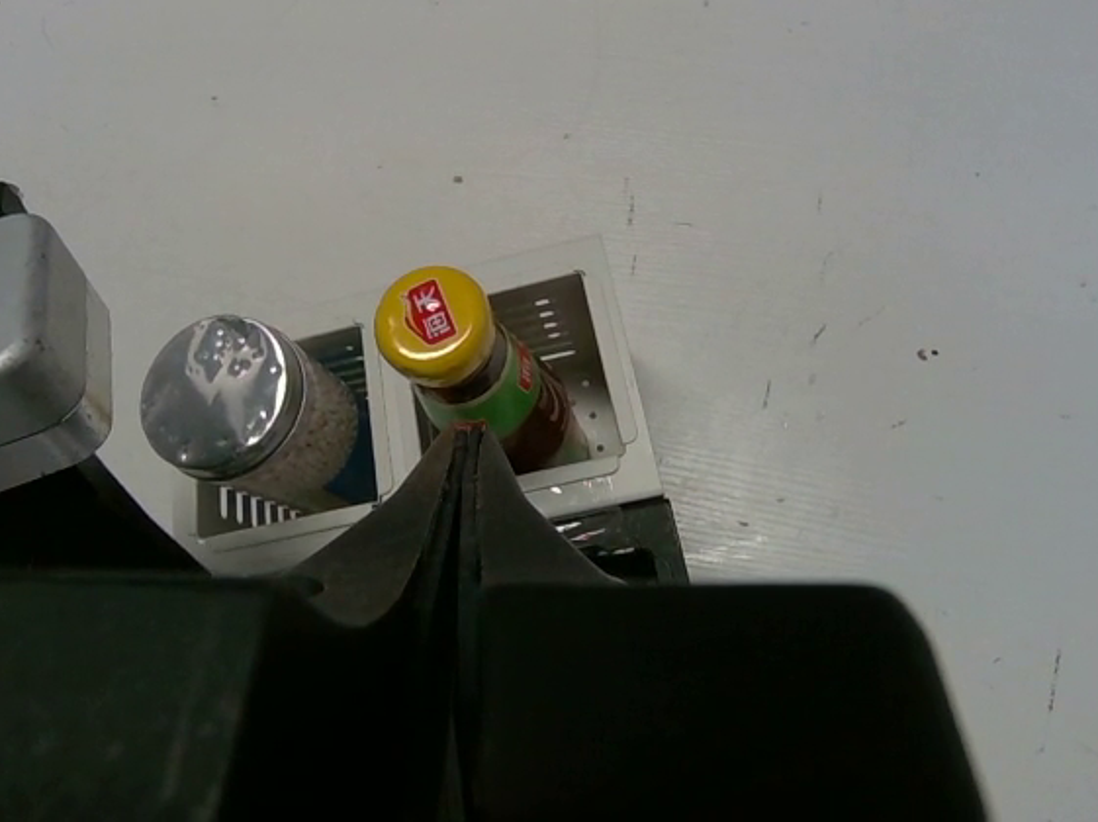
Operator: Based on this photo, what's the distance between the dark yellow-capped sauce bottle seen at (439, 327) and the silver-lidded shaker seen at (237, 396)? A rough figure will do.
Robot: 4 inches or so.
Operator: Does the silver-lidded shaker measure wider than 3 inches across? Yes or no?
Robot: no
Operator: how long the silver-lidded shaker in real life
A rough figure will do.
Robot: 3 inches, roughly.
Operator: I want to know how far the silver-lidded shaker is from the camera. A rough figure will do.
Robot: The silver-lidded shaker sits about 10 inches away.
Operator: Quick one: depth of the dark yellow-capped sauce bottle? A rough figure will do.
Robot: Close to 8 inches.
